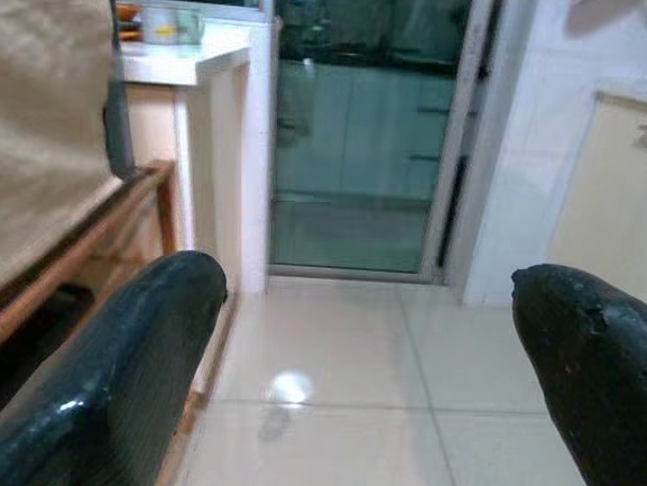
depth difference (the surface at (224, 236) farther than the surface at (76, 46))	63.6 cm
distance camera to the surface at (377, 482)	92.5 cm
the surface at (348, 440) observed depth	100.0 cm
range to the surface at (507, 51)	123.9 cm
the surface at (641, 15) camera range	111.0 cm
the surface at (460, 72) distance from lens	130.9 cm
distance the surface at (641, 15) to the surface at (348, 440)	124.6 cm
